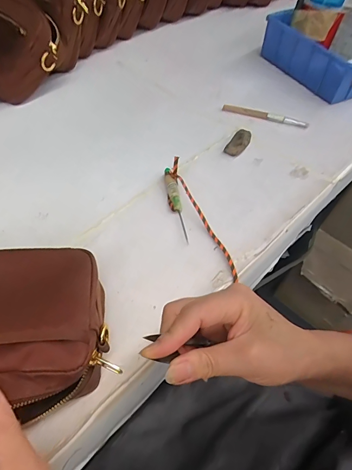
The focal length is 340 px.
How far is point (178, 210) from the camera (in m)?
0.397
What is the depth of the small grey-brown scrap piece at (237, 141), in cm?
48.0
